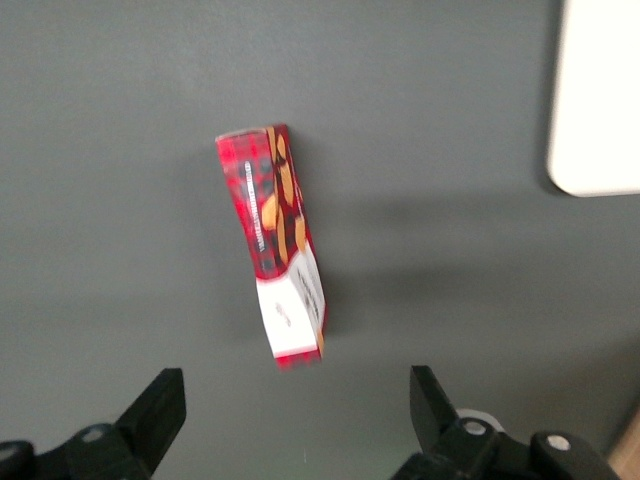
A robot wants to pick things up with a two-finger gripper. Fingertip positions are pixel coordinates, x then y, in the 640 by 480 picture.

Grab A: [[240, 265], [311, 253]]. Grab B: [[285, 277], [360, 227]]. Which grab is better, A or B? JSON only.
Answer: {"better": "A", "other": "finger_hits_object"}

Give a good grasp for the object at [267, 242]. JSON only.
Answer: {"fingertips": [[232, 259], [311, 210]]}

